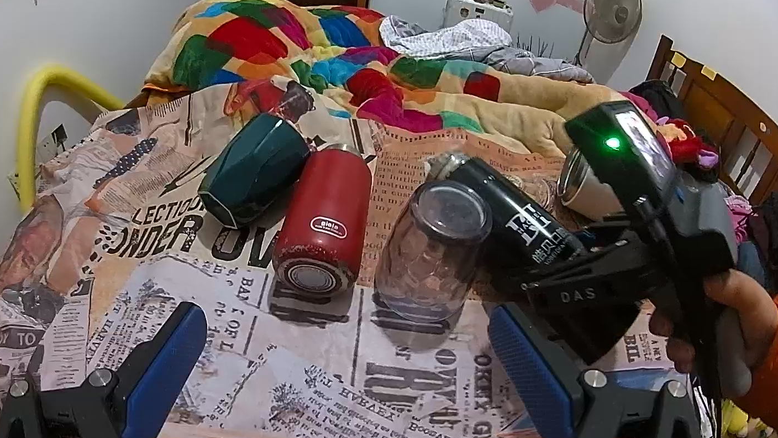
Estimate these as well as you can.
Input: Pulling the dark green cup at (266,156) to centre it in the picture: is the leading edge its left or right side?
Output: right
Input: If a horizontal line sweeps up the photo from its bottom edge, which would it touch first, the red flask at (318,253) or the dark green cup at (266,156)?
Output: the red flask
